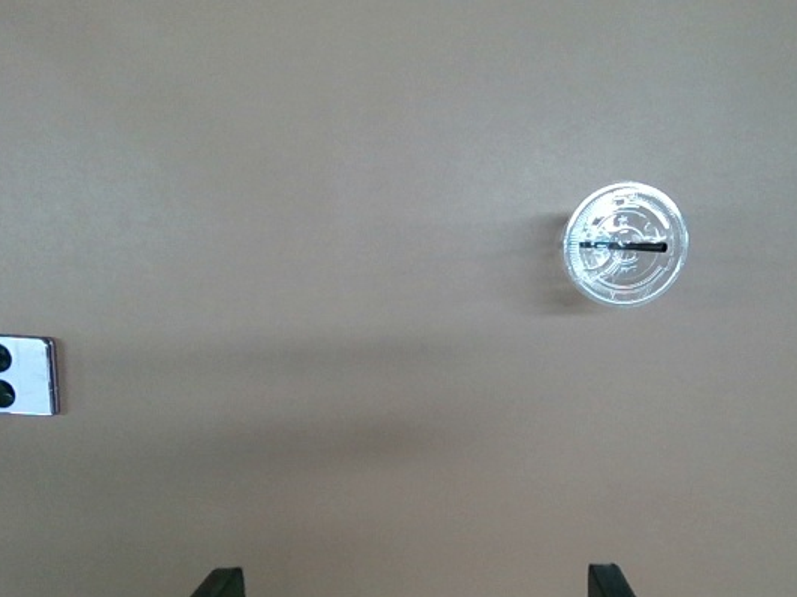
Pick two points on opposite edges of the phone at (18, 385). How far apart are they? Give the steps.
Actual size ≈ 8.6 cm
Opposite edges: (15, 336), (21, 414)
Apparent size = √((21 − 15)² + (414 − 336)²) = 78 px
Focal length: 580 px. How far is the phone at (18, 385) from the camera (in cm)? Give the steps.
Distance from the camera = focal length × actual size ÷ apparent size = 580 × 8.6 ÷ 78 = 63.9 cm
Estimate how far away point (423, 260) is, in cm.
60.6
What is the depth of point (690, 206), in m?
0.588
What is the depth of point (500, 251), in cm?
60.2
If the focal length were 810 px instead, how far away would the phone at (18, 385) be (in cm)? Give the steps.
Distance from the camera = focal length × actual size ÷ apparent size = 810 × 8.6 ÷ 78 = 89.3 cm
